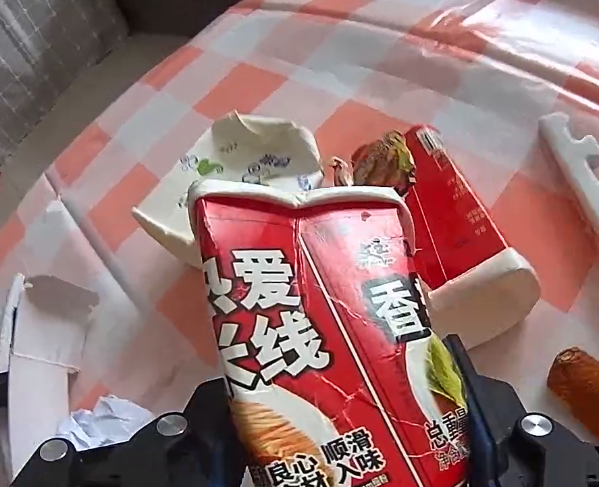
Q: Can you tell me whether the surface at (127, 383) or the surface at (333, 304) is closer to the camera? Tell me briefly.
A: the surface at (333, 304)
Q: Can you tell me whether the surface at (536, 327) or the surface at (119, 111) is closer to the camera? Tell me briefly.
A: the surface at (536, 327)
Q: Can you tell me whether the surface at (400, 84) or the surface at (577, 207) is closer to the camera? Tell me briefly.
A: the surface at (577, 207)
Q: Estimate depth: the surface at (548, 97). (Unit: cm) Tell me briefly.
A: About 19.4 cm.
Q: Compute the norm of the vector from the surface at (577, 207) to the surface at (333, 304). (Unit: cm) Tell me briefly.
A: Approximately 14.7 cm.
